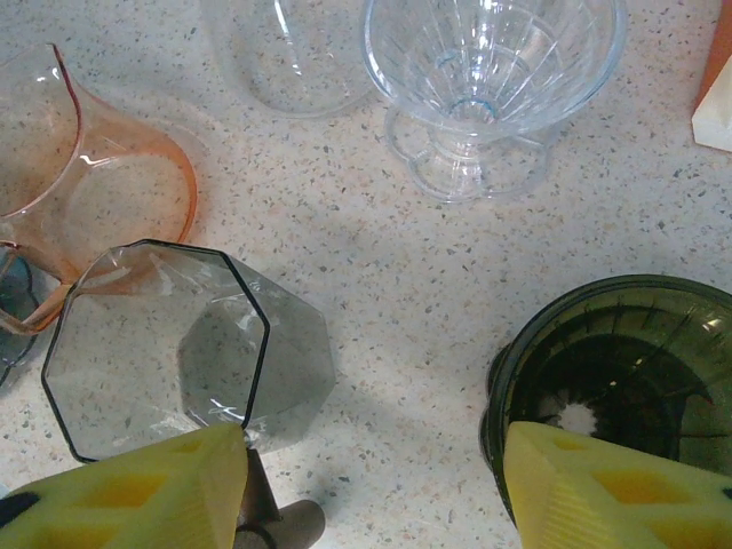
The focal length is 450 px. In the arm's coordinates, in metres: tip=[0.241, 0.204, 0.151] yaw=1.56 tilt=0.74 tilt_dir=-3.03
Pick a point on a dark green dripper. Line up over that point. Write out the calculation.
Dark green dripper: at (625, 384)
Spot straight below the gripper: (405, 420)
Offset right in the image: about 0.100 m
Offset up in the image: about 0.015 m
Image right, in the arm's axes = (cos(yaw), sin(yaw)) = (cos(1.56), sin(1.56)) = (0.011, 1.000)
Image up, in the arm's axes = (-sin(yaw), cos(yaw)) = (-1.000, 0.011)
Move = offset right * image right + offset up * image up = 0.100 * (0.011, 1.000) + 0.015 * (-1.000, 0.011) = (-0.014, 0.100) m
New position = tip + move = (0.241, 0.204) + (-0.014, 0.100) = (0.227, 0.304) m
Length of the move = sqrt((-0.014)^2 + 0.100^2) = 0.101 m
Lined up before moving (within 0.02 m)? 0.101 >= 0.02, so no
